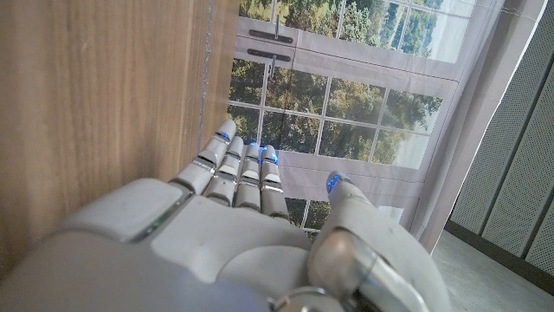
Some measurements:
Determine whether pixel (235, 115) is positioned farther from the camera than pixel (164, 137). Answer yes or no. Yes
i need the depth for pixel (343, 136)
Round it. Approx. 0.64 m
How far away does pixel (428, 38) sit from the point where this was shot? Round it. Approx. 0.59 m
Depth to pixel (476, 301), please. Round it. Approx. 0.73 m
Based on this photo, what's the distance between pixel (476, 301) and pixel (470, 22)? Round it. Approx. 0.90 m
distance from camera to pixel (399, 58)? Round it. Approx. 0.60 m
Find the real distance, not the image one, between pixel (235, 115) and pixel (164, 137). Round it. Approx. 0.39 m
